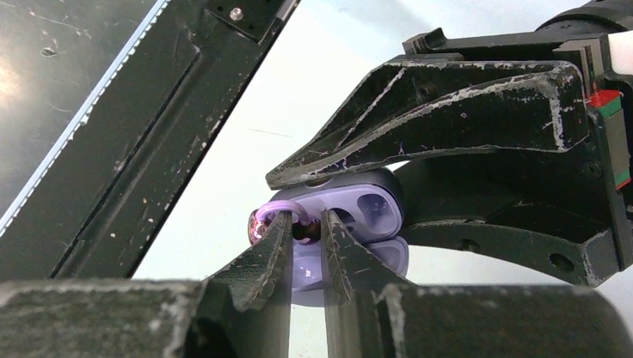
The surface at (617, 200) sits 4.3 in from the camera.
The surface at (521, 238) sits 5.1 in from the camera.
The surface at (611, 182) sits 4.2 in from the camera.
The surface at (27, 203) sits 13.9 in from the camera.
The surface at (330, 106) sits 17.1 in from the camera.
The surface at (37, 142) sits 14.3 in from the camera.
